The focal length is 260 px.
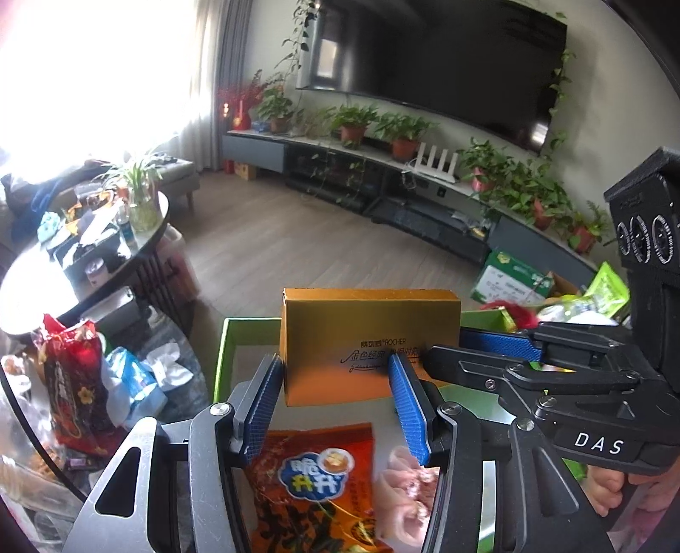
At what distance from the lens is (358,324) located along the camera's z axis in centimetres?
11.4

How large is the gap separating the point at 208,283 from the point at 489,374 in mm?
1148

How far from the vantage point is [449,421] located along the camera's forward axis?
6.9 centimetres

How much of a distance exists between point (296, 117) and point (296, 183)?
49.6cm

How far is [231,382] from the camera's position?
0.18 meters

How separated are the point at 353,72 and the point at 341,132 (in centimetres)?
44.1

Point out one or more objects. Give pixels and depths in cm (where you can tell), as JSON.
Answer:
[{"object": "red snack bag", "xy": [72, 383]}, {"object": "gold Rocher box", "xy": [370, 340], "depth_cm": 11.6}, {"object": "orange snack bag", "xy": [315, 481], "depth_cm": 13.7}]

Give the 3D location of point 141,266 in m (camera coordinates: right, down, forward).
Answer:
(-0.515, -0.064, 0.541)

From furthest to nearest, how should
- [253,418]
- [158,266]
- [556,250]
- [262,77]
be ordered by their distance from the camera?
[262,77]
[556,250]
[158,266]
[253,418]

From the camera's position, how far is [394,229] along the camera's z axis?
155.4 cm

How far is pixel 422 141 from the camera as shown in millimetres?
1293

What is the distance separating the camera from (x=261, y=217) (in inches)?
58.86

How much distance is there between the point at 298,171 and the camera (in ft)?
5.39

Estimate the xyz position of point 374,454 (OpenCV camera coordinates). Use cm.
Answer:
(2.7, 12.3, 16.9)

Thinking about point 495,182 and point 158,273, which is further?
point 495,182

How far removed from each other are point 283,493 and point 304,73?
206.5 centimetres

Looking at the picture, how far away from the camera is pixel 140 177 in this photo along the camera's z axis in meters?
0.48

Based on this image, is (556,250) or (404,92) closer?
(556,250)
